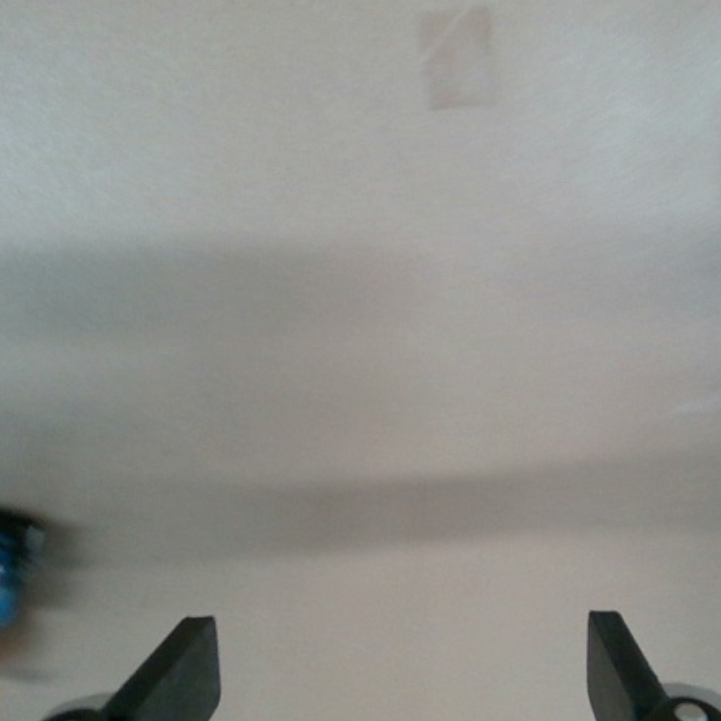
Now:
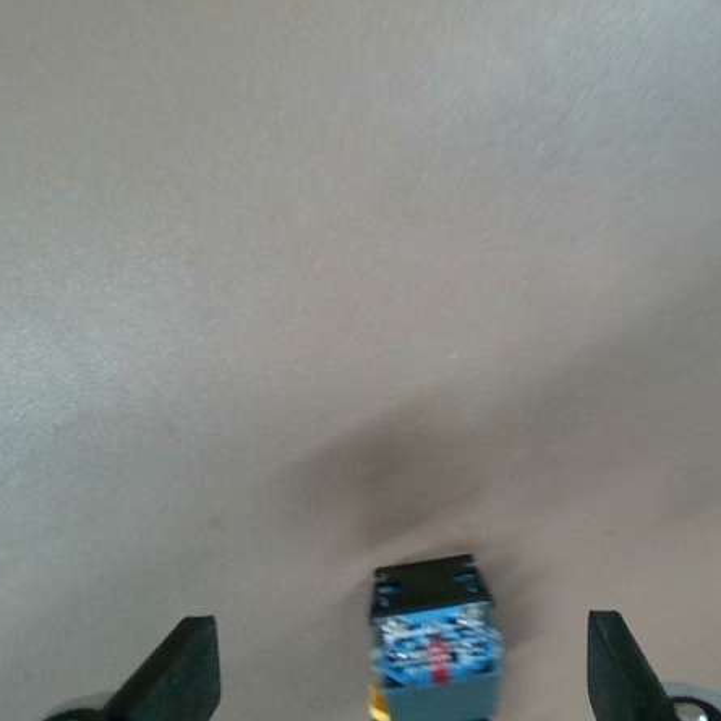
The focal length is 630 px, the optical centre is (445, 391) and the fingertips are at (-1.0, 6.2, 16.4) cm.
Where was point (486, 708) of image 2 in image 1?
out of view
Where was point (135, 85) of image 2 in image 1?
out of view
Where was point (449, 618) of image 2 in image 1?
out of view
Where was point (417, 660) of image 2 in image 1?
out of view
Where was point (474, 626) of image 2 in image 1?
out of view
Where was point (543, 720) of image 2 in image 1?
[56, 672]
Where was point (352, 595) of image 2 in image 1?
out of view
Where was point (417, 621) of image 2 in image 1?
out of view
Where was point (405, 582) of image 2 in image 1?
out of view
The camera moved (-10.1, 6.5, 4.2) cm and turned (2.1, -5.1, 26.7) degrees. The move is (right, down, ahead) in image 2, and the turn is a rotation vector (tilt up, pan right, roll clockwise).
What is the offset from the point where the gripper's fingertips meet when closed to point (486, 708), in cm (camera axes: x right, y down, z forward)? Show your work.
Match in image 1: out of view, so can't triangulate
Depth by eye ≈ 18.3 cm
Right of the camera = (x - centre x) · depth / focal length = (486 - 445) · 18.3 / 630 = 1.2 cm
Down from the camera = (y - centre y) · depth / focal length = (708 - 391) · 18.3 / 630 = 9.2 cm
From the fingertips = (right, down, depth) - fingertips = (1.2, 9.2, 18.3) - (-1.0, 6.2, 16.4) = (2.2, 3.0, 1.9) cm
Between the fingers? no
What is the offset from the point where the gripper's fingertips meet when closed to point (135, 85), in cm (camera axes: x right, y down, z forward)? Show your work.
Match in image 1: out of view, so can't triangulate
Depth by eye ≈ 16.0 cm
Right of the camera ≈ -8.0 cm
Down from the camera ≈ -7.9 cm
From the fingertips = (right, down, depth) - fingertips = (-8.0, -7.9, 16.0) - (-1.0, 6.2, 16.4) = (-7.0, -14.1, -0.4) cm
Between the fingers? no
